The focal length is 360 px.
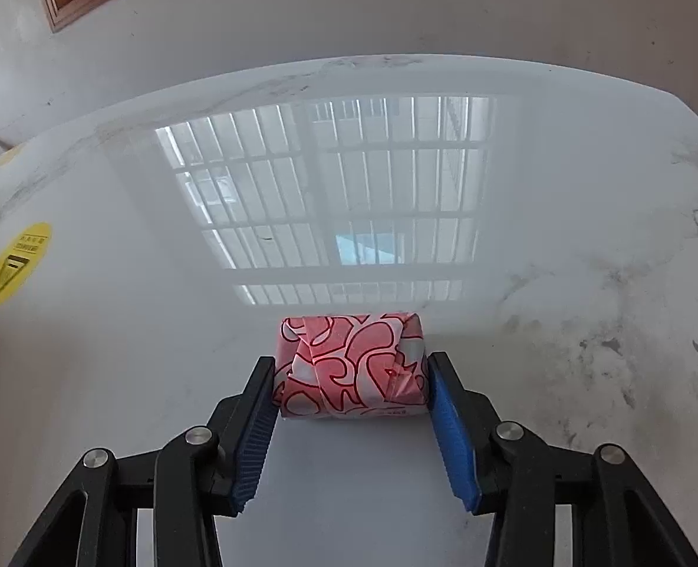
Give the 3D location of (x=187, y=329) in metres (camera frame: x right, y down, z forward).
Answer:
(-0.075, 0.022, 0.156)

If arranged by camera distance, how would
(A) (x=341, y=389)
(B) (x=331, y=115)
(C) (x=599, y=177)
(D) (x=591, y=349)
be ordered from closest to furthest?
(A) (x=341, y=389) < (D) (x=591, y=349) < (C) (x=599, y=177) < (B) (x=331, y=115)

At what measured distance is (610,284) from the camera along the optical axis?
0.459 feet

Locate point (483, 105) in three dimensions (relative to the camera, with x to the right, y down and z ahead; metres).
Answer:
(0.110, -0.144, 0.255)

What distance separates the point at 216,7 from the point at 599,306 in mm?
1071

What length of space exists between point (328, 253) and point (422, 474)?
0.108 metres

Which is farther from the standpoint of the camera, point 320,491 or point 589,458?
point 320,491

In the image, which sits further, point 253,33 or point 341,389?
point 253,33

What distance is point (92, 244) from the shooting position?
21.1 cm

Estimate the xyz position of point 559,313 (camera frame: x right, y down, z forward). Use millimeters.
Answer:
(90, 13, 136)

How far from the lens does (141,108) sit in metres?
0.379

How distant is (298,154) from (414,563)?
0.236 meters

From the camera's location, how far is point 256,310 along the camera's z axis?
158 millimetres

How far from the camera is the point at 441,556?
3.48 inches

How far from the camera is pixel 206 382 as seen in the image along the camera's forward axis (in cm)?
13.8

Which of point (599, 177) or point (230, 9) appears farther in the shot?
point (230, 9)

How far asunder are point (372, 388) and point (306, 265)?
84 mm

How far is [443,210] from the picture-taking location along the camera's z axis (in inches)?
7.19

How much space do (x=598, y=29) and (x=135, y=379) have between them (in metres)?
1.217

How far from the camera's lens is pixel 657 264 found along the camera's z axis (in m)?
0.141

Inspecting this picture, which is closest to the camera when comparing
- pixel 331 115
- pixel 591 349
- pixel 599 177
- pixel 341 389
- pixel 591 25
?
pixel 341 389

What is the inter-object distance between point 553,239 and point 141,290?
0.718 ft

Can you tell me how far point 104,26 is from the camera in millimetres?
713
